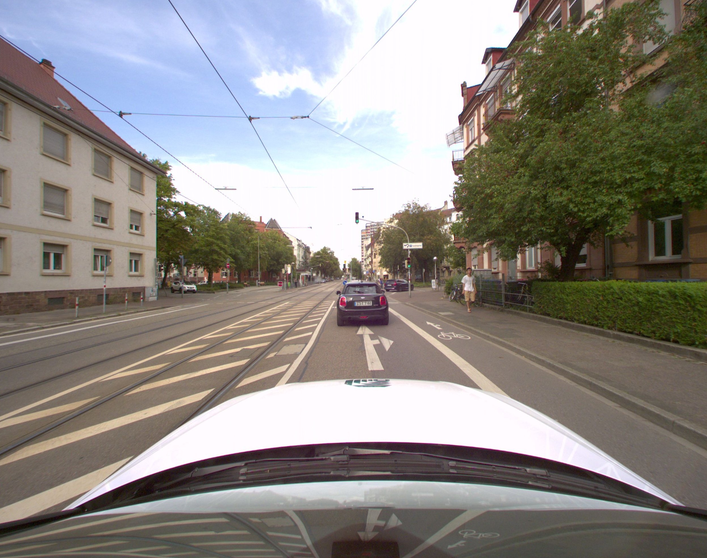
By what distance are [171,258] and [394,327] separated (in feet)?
212

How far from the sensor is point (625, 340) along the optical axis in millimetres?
5453

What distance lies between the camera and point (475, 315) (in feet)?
33.2

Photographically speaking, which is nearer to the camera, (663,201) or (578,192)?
(663,201)

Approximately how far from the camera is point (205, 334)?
8.29 m

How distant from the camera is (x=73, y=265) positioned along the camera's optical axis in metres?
16.0

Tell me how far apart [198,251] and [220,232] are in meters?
6.39

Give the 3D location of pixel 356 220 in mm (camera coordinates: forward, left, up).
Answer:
(20955, -271, 4401)

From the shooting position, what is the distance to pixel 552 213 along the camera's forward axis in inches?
252

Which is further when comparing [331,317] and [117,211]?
[117,211]

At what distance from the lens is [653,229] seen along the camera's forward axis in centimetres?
1065

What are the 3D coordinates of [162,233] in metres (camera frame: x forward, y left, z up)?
(27.64, 18.62, 4.40)

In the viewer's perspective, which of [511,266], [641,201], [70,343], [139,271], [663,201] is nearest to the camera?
[663,201]

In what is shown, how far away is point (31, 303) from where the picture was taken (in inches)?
545

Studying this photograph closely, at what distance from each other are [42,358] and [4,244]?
38.9ft

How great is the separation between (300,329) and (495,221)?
6578mm

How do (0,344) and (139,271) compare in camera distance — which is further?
(139,271)

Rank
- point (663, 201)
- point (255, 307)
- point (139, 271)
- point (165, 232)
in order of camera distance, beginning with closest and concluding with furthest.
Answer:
1. point (663, 201)
2. point (255, 307)
3. point (139, 271)
4. point (165, 232)

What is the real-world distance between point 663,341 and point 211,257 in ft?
146

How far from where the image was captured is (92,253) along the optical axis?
17.1m

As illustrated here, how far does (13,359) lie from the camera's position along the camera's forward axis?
5981 millimetres

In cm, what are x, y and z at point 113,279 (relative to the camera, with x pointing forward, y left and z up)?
(1858, 1559, 0)

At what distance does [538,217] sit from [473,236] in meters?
1.93
